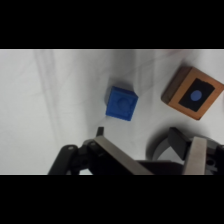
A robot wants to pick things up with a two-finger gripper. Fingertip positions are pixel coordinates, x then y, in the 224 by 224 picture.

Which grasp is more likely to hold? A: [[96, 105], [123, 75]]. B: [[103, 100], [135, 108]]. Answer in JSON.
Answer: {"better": "B", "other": "slips"}

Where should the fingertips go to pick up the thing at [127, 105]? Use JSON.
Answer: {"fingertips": [[103, 98], [136, 107]]}

